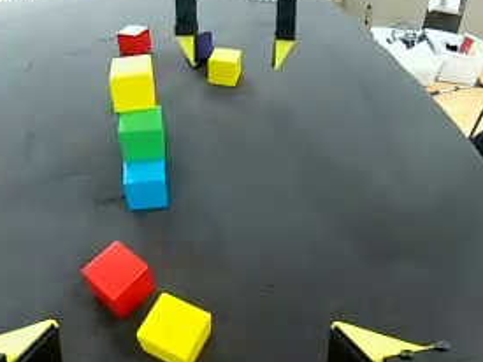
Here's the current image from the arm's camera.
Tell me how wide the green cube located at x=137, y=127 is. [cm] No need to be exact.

Close to 3 cm.

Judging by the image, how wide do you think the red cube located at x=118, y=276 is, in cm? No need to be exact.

4 cm wide.

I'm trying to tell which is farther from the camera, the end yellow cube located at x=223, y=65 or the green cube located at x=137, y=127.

Farther: the end yellow cube

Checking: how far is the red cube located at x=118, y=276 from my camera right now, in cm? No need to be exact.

The camera is 21 cm from the red cube located at x=118, y=276.

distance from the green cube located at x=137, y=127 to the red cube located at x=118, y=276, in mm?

About 105 mm apart.

